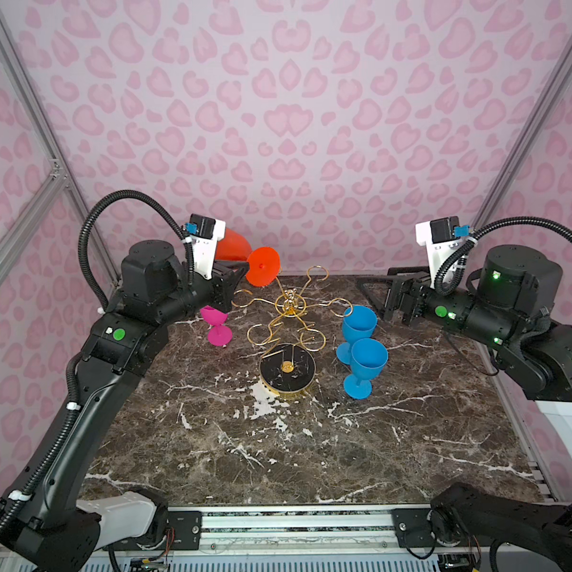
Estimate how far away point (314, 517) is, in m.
0.771
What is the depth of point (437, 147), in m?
0.935
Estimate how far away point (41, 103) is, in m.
0.842
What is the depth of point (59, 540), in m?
0.381
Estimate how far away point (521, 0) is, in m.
0.715
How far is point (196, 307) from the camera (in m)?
0.537
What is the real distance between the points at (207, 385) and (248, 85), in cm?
75.3
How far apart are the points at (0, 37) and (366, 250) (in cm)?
106.0
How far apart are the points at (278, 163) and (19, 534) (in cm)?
91.1
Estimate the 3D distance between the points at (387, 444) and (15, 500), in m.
0.753
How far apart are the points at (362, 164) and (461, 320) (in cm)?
65.5
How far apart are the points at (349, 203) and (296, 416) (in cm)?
63.2
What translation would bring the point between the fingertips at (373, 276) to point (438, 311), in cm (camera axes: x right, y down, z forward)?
5.8, 5.5, -9.5
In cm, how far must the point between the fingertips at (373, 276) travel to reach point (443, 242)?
12.9
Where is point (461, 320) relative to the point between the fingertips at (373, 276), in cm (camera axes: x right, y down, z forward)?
7.8, 6.6, -11.6
